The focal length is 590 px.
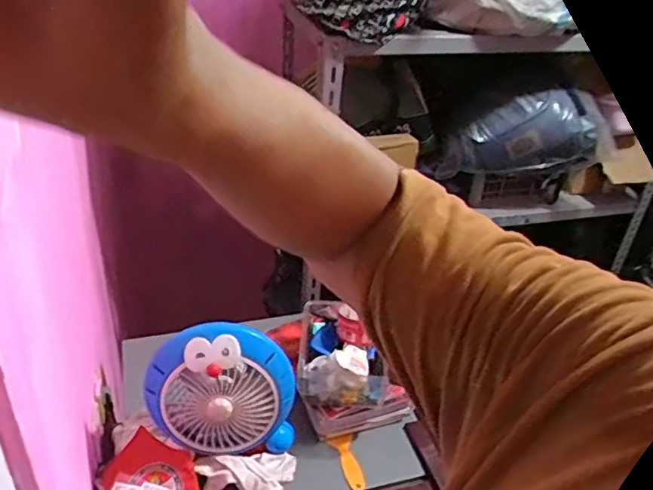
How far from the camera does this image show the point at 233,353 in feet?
3.032

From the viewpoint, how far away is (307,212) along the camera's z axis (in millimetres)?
345

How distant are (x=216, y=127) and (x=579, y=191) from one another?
1714 millimetres

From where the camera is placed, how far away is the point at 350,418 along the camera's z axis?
1.068 metres

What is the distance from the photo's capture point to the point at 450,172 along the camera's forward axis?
1.606m

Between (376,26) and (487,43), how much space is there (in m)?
0.272

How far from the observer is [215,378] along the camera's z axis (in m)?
0.937

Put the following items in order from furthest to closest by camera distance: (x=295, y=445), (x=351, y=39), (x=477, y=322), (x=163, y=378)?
(x=351, y=39) → (x=295, y=445) → (x=163, y=378) → (x=477, y=322)

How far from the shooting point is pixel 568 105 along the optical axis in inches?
60.72

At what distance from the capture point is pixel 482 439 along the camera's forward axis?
1.021ft

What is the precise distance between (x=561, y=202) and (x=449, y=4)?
706 millimetres

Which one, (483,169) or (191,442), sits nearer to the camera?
(191,442)

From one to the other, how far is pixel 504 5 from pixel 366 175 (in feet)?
3.719

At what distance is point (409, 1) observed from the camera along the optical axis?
122.7 centimetres

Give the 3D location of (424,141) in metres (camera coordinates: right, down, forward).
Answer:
(0.263, -0.278, 1.577)

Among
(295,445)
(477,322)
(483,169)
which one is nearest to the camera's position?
(477,322)

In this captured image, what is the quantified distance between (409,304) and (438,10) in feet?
3.773

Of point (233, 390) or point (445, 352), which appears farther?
point (233, 390)

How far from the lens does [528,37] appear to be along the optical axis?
1.334 metres

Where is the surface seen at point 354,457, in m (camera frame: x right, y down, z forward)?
(0.049, 0.380, 1.051)

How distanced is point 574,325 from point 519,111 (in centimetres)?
139.7

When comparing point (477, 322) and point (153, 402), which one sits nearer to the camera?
point (477, 322)

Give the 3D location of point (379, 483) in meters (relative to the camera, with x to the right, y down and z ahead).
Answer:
(0.092, 0.413, 1.020)
